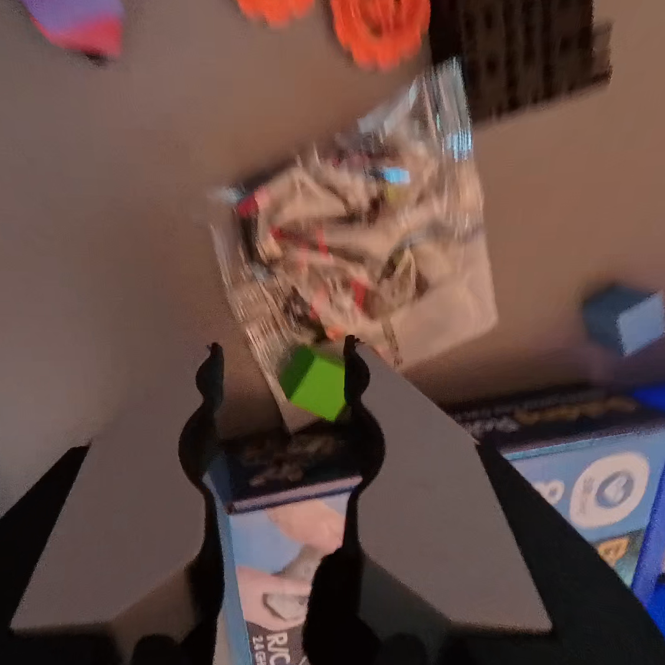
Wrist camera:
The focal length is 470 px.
Along the camera's viewing axis, the point at (550, 204) is 262mm out.
From the camera's viewpoint, the farther of the point at (318, 8) and the point at (507, 174) is the point at (507, 174).
Looking at the point at (419, 362) and the point at (71, 187), the camera sits closer to the point at (71, 187).
The distance of the point at (419, 362) from the point at (636, 422) is about 106mm.
The depth of the point at (636, 422) is 244mm.
